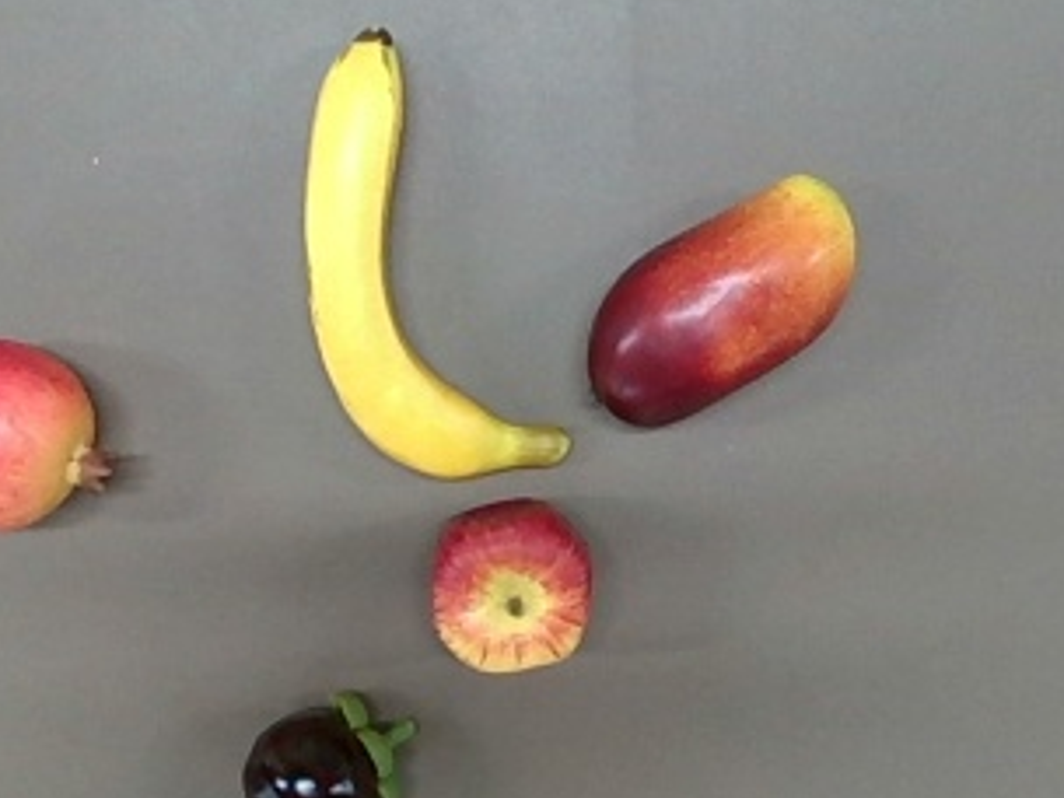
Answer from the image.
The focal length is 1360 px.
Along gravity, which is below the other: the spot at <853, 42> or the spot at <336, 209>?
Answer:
spot at <853, 42>
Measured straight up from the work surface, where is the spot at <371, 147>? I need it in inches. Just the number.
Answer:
1.1
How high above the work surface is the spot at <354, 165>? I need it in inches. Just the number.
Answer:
1.2
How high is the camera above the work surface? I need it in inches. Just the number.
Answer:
22.4
